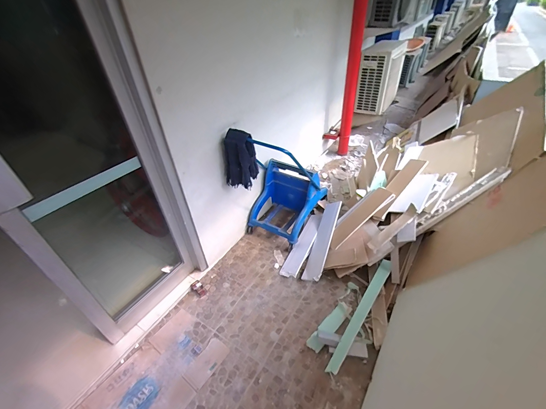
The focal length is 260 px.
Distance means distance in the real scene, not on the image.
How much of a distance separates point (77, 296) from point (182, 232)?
0.59m

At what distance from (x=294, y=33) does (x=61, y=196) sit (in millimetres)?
1875

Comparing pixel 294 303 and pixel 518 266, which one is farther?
pixel 294 303

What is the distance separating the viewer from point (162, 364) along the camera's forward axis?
1391mm

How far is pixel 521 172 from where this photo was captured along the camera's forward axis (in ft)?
3.88

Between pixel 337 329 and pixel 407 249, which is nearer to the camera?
pixel 337 329

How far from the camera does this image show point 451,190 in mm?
1715

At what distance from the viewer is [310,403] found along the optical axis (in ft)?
4.08

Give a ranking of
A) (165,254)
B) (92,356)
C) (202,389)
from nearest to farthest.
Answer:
1. (202,389)
2. (92,356)
3. (165,254)

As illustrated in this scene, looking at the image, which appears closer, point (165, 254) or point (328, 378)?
point (328, 378)

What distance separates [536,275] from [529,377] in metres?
0.29

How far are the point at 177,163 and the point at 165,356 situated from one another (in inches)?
40.98

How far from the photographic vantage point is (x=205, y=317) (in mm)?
1596

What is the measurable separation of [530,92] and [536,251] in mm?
1646

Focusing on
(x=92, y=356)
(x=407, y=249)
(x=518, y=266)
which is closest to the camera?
(x=518, y=266)

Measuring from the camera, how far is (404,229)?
167.0 centimetres

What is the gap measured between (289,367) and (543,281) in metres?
1.11

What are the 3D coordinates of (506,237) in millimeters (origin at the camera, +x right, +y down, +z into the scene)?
(989, 141, 1110)

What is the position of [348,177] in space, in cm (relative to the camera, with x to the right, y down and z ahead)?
(77.2, -27.9, 268.5)

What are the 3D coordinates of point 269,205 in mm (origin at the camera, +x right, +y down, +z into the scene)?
(-28, 7, 2262)

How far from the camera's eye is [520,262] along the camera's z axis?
33.47 inches

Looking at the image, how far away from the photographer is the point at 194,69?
4.458 feet

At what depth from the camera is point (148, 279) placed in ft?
5.97
